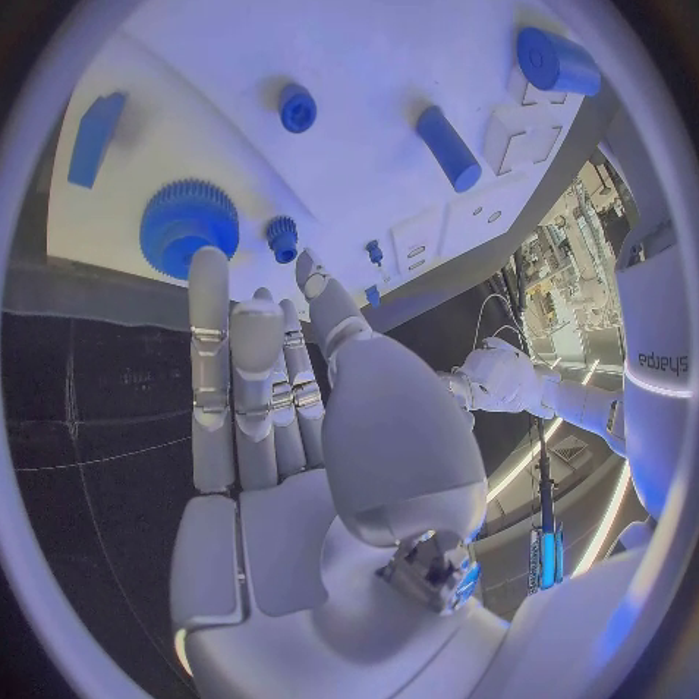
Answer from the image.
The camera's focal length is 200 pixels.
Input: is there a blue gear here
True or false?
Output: true
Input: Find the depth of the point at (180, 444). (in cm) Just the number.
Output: 46.1
